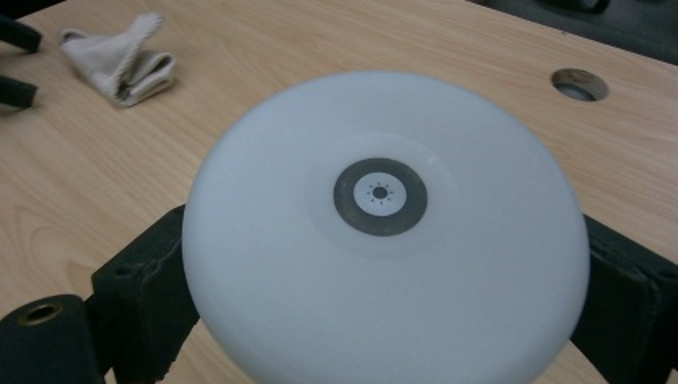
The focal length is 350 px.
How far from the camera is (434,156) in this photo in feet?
0.242

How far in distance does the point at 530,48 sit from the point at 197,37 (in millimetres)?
351

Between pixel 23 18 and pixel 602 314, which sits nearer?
pixel 602 314

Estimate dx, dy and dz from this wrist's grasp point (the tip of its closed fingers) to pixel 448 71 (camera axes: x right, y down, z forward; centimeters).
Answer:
(9.7, -12.2, 22.1)

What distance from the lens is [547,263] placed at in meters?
0.062

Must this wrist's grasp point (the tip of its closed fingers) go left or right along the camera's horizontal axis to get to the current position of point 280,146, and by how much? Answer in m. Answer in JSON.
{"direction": "left", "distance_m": 0.021}

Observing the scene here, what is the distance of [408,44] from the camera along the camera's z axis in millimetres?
362

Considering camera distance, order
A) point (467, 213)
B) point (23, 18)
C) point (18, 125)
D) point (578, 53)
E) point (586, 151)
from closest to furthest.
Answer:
point (467, 213), point (586, 151), point (18, 125), point (578, 53), point (23, 18)

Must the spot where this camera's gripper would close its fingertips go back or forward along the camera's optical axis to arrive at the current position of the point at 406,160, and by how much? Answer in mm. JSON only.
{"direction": "back", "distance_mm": 40}

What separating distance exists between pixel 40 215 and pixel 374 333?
28.5cm

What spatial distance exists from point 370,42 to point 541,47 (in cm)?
17.6

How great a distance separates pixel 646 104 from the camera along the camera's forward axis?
0.984 ft

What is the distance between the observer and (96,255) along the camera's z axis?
0.734 ft

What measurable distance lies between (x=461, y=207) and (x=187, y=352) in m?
0.181

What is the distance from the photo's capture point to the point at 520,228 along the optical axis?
0.065 meters

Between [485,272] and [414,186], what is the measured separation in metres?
0.020

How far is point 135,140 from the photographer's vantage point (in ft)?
0.935

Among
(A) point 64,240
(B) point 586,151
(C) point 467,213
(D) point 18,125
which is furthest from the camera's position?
(D) point 18,125

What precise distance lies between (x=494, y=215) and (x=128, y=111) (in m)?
0.332

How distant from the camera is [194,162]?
270 mm

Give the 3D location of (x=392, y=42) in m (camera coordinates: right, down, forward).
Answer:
(0.057, -0.156, 0.363)

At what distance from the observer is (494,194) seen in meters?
0.069

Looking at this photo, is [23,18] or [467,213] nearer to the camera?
[467,213]

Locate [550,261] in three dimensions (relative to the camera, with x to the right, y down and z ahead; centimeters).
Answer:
(3.8, 1.3, 6.2)

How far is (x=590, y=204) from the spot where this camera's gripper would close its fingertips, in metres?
0.210

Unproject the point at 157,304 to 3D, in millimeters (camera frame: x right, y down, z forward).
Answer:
(-35, 22, 67)

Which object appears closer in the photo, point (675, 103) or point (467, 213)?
point (467, 213)
